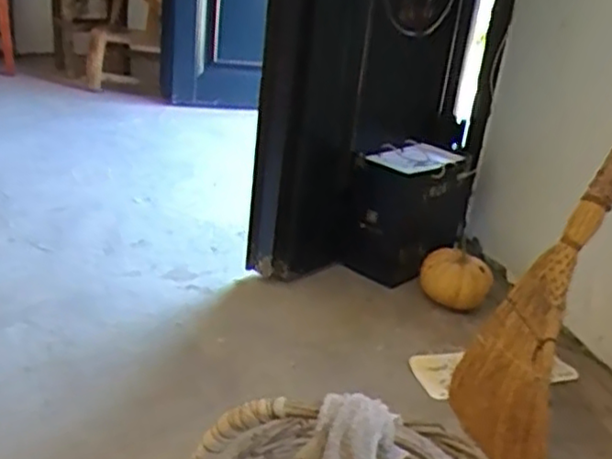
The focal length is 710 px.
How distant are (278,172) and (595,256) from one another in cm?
70.5

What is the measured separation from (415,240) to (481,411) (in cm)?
53.2

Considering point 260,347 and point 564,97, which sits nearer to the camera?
point 260,347

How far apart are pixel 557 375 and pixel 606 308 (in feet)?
0.649

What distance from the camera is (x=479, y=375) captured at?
4.466ft

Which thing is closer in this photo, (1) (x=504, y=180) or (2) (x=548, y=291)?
(2) (x=548, y=291)

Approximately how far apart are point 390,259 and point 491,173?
0.376 m

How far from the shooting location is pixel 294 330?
4.935 feet

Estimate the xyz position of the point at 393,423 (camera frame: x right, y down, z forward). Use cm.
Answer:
(8.2, 18.3, 67.0)

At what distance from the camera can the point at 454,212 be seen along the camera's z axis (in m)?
1.810

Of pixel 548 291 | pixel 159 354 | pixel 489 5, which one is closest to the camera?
pixel 548 291

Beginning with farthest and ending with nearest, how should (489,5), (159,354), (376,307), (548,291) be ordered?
(489,5) → (376,307) → (159,354) → (548,291)

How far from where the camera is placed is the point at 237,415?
0.718 meters

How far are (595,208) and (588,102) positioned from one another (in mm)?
598

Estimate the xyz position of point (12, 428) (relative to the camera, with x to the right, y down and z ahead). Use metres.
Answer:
(-0.512, 0.346, 1.254)

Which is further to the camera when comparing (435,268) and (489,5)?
(489,5)

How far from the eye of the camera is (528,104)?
178.8 cm

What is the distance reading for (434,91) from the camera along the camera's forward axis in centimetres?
171.5

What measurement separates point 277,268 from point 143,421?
563mm

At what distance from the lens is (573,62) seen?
1720 millimetres

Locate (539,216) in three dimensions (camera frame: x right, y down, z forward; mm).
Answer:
(632, -36, 1917)

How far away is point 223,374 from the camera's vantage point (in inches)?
53.23

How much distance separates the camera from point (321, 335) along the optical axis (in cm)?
149.9
